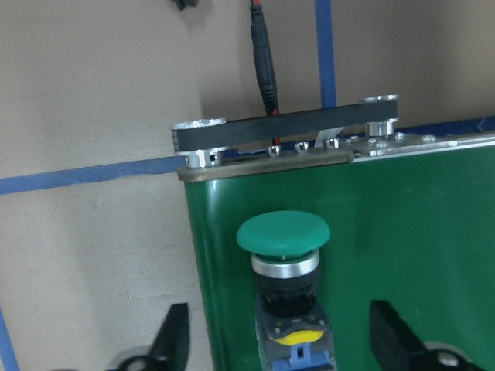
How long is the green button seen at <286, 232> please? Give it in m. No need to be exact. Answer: It's 0.04 m long.
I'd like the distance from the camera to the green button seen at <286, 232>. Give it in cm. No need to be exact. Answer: Close to 16 cm.
